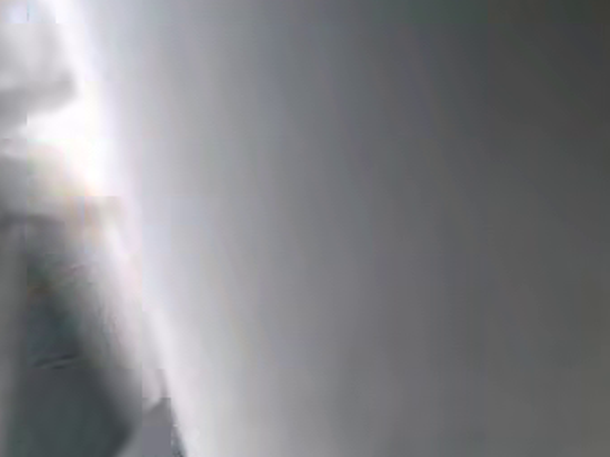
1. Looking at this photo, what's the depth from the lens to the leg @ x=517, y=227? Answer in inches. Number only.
1.7
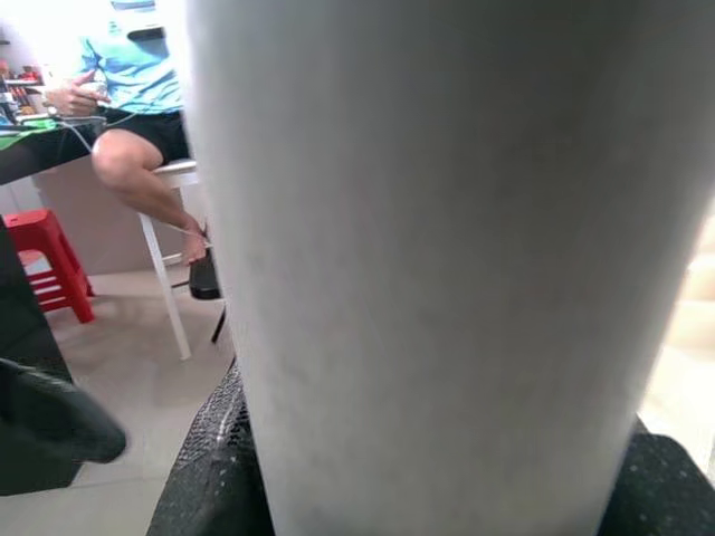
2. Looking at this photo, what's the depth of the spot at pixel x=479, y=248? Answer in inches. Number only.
1.7
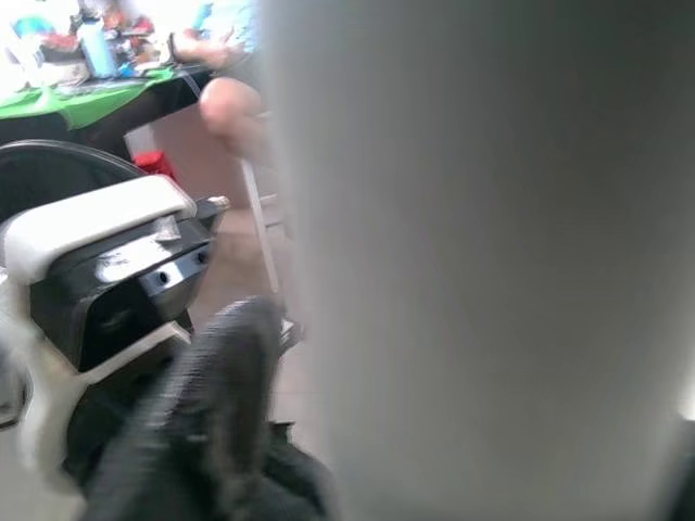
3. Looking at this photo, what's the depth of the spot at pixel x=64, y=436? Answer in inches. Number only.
5.5
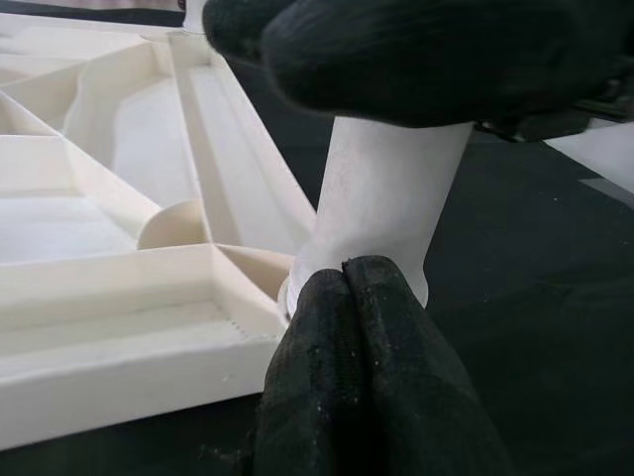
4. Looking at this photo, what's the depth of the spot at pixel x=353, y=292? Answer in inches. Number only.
3.2
